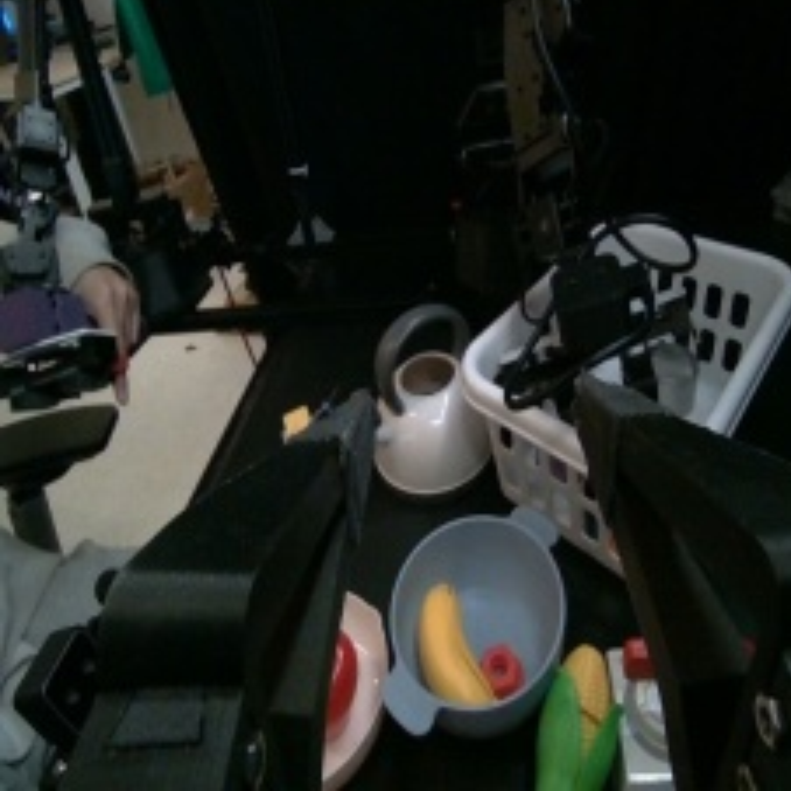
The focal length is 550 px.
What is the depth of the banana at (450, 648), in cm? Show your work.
Real size ≈ 3.3 cm
Edge pixels: (421, 659), (467, 642)
Apparent size = sqrt((467 - 421)^2 + (659 - 642)^2) = 49 px
Distance = focal length * real size / apparent size = 550 * 3.3 / 49 = 37.0 cm
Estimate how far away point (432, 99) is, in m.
0.759
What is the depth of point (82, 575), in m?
0.692
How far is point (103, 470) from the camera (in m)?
1.655
